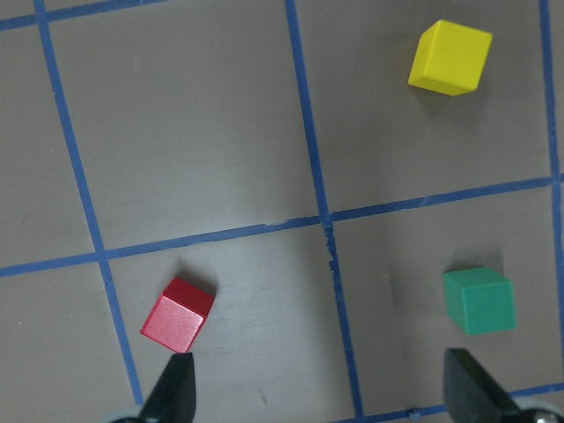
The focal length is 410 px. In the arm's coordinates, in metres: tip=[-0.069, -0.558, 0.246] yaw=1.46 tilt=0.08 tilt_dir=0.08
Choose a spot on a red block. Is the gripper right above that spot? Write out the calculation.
Red block: at (177, 317)
Where the gripper would land: (293, 224)
Gap right in the image ≈ -0.112 m
Gap up in the image ≈ -0.083 m
Image right, in the arm's axes = (cos(yaw), sin(yaw)) = (cos(1.46), sin(1.46)) = (0.111, 0.994)
Image up, in the arm's axes = (-sin(yaw), cos(yaw)) = (-0.994, 0.111)
Move = gap right × image right + gap up × image up = -0.112 × (0.111, 0.994) + (-0.083) × (-0.994, 0.111) = (0.070, -0.121) m
New position = tip + move = (-0.069, -0.558) + (0.070, -0.121) = (0.001, -0.679) m
Length of the move = √(0.070² + (-0.121)²) = 0.140 m
Lined up (within 0.02 m)? 0.140 ≥ 0.02, so no
